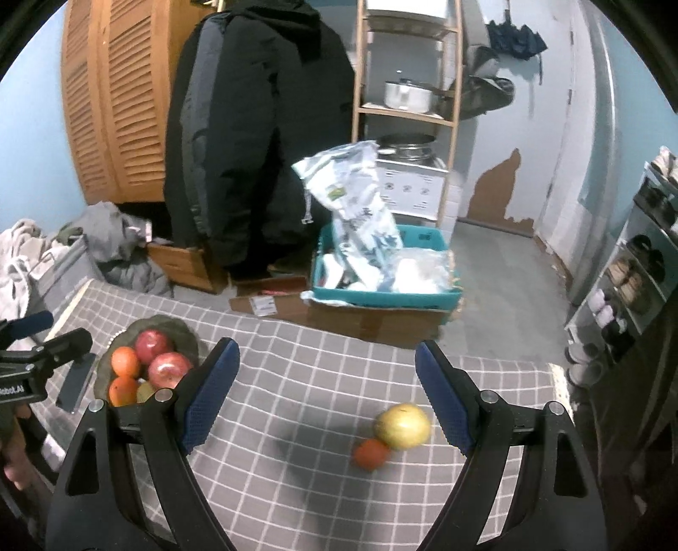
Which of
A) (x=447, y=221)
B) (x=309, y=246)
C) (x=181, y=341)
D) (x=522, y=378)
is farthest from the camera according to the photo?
(x=447, y=221)

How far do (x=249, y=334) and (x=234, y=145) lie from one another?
40.7 cm

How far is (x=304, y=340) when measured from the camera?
433 millimetres

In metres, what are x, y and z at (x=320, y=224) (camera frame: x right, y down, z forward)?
(-0.021, -0.136, 0.705)

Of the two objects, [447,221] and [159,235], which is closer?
[159,235]

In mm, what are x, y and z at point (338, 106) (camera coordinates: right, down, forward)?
(30, -489, 651)

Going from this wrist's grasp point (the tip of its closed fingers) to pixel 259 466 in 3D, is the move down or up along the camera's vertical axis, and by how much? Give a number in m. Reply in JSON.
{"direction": "down", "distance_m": 0.224}

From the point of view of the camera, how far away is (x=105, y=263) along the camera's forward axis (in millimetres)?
729

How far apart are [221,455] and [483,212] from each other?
1.81 meters

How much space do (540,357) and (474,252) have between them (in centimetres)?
71.5

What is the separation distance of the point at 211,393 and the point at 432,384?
3.29 inches

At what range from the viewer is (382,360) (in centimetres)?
40.6

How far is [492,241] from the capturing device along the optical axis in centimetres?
140.0

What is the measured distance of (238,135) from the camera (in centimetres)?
50.3

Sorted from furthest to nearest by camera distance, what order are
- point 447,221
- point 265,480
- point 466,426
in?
point 447,221 → point 265,480 → point 466,426

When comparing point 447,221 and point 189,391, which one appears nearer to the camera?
point 189,391

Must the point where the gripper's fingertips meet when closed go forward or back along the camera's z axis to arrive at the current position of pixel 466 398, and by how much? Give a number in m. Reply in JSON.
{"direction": "back", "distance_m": 0.060}

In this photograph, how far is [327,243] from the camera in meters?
0.73

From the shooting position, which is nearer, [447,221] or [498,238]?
[447,221]

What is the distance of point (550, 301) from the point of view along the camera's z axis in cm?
99.6

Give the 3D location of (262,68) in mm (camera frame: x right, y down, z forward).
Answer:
(-152, -479, 455)

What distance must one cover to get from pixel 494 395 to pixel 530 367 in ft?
1.46

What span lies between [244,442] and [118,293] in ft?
1.60

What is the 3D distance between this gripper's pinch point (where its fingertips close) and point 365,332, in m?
0.54

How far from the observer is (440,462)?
285 mm

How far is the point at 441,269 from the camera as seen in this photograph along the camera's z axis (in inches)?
22.00

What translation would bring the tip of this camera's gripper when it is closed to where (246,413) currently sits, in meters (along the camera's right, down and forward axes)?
(-0.119, 0.165, 0.198)
